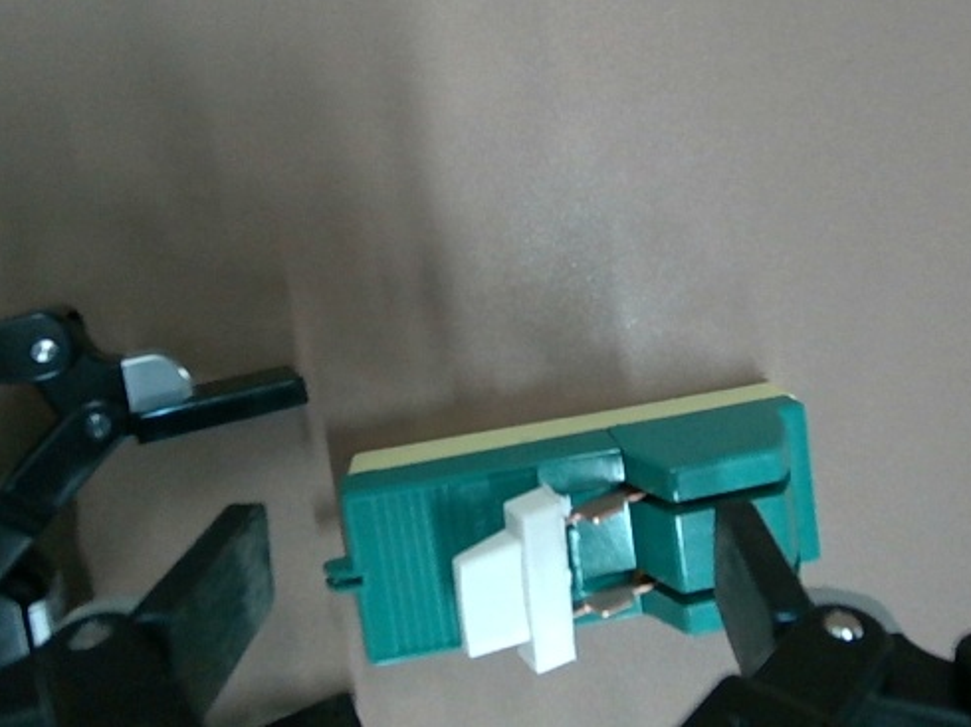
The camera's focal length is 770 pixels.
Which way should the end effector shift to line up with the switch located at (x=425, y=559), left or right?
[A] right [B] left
B
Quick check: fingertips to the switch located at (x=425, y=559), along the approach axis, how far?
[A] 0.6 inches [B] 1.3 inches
A
